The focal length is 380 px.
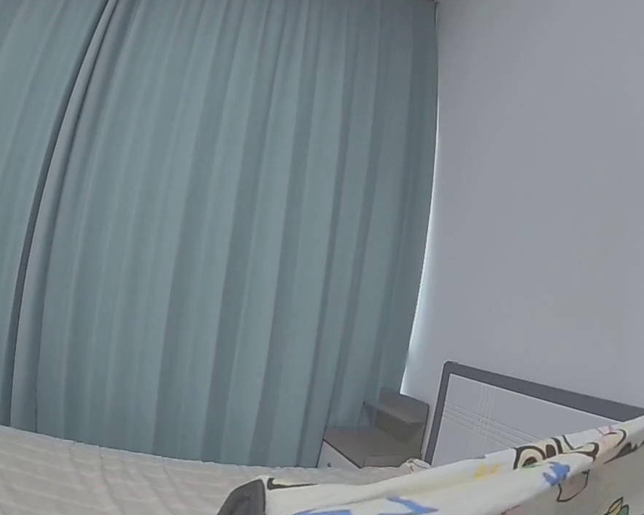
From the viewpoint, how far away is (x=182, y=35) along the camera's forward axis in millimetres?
1549

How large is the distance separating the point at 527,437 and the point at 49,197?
74.89 inches

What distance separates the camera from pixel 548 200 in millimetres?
1176

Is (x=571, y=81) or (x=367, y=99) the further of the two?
(x=367, y=99)

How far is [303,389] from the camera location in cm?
154.1

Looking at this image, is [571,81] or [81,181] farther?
[81,181]

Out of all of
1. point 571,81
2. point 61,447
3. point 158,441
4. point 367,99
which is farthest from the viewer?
point 367,99

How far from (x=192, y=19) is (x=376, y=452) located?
212.8cm

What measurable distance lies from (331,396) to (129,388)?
880 mm

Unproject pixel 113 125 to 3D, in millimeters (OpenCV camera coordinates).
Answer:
(-858, -579, 1400)

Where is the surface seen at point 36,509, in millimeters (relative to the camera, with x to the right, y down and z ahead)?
(-636, 570, 584)

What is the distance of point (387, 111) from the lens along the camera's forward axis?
185.5 centimetres

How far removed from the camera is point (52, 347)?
1216mm

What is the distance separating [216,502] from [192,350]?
0.657 m

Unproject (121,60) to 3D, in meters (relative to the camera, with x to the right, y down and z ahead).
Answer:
(-0.864, -0.907, 1.437)

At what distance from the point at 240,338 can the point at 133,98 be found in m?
1.137

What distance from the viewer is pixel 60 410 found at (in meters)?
1.192

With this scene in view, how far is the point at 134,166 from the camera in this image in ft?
4.626

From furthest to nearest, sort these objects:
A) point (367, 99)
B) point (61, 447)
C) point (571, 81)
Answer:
point (367, 99) > point (571, 81) > point (61, 447)

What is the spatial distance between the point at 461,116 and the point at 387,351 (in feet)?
3.861

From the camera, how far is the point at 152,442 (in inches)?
50.78

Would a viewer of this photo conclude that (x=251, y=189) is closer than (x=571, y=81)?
No

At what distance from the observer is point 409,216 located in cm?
184.4
